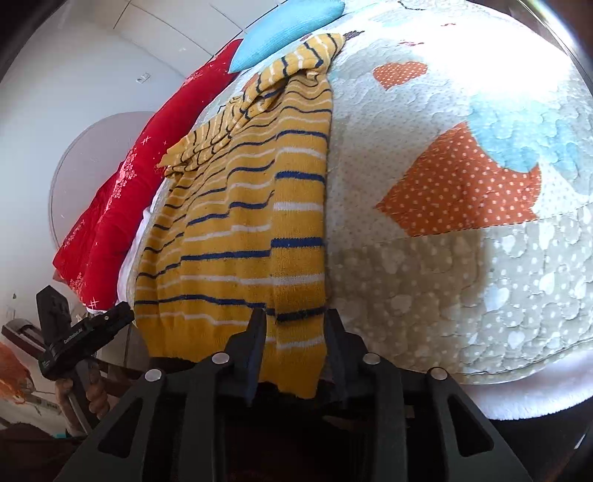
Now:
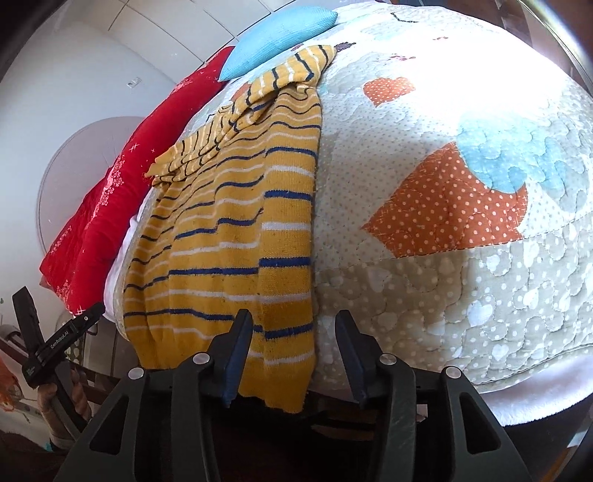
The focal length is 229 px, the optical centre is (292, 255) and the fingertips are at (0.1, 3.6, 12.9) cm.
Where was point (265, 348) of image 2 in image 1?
[277, 332]
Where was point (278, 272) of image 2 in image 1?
[290, 253]
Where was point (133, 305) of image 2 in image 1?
[145, 293]
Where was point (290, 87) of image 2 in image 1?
[299, 74]
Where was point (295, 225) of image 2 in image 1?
[307, 205]
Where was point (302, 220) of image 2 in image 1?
[315, 200]
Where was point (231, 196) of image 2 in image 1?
[242, 180]
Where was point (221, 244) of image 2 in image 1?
[232, 227]
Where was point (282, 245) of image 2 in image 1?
[294, 225]
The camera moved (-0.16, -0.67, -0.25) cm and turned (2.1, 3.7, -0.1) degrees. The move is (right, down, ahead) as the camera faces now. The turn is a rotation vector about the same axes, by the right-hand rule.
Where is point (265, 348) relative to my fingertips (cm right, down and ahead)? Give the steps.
In image 1: (277, 332)
Lens distortion: small
Corrected for the turn = (277, 332) rotated by (-2.1, -3.7, 0.1) degrees = (262, 342)
Parallax in y = 342 - 348 = -6 px, too small to triangulate
Depth ≈ 13.8 cm
Right of the camera ≈ -1.8 cm
Down from the camera ≈ 6.0 cm
Offset = (right, down, depth) - fingertips = (-1.8, 6.0, 13.8) - (0.1, 3.6, 12.9) = (-1.9, 2.4, 0.9) cm
Would the fingertips close on that exact spot? no
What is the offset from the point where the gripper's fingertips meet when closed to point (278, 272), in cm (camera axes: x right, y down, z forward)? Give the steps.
In image 1: (290, 253)
Lens distortion: small
Corrected for the turn = (290, 253) rotated by (-2.1, -3.7, 0.1) degrees = (275, 261)
Parallax in y = 261 - 272 = -11 px
Pixels from centre = 261 - 255 = 6 px
Depth = (focal length * move down - pixels from centre * move ahead) / parallax = (229 * (-0.67) - 6 * (-0.25)) / (-11) = (-153.43 - (-1.5)) / (-11) = -151.93 / (-11) = 13.8 cm
Right of the camera = (x - centre x) * depth / focal length = (278 - 292) * 13.8 / 229 = -0.8 cm
Down from the camera = (y - centre y) * depth / focal length = (272 - 255) * 13.8 / 229 = 1.0 cm
Offset = (right, down, depth) - fingertips = (-0.8, 1.0, 13.8) - (0.1, 3.6, 12.9) = (-0.9, -2.6, 0.9) cm
Would the fingertips close on that exact spot? no
